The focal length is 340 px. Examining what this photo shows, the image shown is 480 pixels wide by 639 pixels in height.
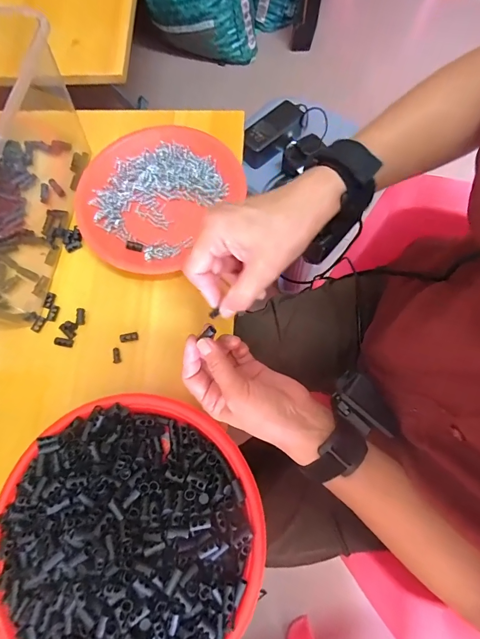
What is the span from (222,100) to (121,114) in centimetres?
104.0

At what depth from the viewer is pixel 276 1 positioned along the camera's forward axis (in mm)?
1112

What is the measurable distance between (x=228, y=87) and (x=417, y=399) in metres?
1.37

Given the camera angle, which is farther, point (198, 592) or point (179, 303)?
point (179, 303)

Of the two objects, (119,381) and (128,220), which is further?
(128,220)

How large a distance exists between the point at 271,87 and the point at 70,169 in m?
1.15

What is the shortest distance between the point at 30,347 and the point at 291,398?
289 millimetres

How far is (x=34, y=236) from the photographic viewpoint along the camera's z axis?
1.324ft

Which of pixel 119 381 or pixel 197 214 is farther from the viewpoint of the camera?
pixel 197 214

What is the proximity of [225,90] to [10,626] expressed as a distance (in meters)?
1.51

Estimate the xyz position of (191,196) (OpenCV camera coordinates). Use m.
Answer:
(-0.059, -0.151, 0.410)

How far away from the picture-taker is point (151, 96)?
1.30 meters

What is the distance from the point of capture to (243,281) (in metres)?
0.27

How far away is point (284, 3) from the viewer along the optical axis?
1.11m

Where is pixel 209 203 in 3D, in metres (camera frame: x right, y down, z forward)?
(-0.037, -0.139, 0.404)

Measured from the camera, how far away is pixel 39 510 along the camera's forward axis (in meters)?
0.28

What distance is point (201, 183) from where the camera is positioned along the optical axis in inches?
16.11

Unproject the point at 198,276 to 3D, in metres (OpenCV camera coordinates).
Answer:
(-0.034, -0.035, 0.271)

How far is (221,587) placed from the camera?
28.1 centimetres

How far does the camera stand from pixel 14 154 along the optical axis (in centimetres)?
43.3

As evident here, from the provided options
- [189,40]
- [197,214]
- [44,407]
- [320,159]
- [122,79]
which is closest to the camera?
[320,159]

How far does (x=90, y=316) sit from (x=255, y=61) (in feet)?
4.05

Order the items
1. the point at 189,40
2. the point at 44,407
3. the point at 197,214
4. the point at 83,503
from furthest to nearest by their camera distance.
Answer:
the point at 189,40 > the point at 197,214 > the point at 44,407 > the point at 83,503
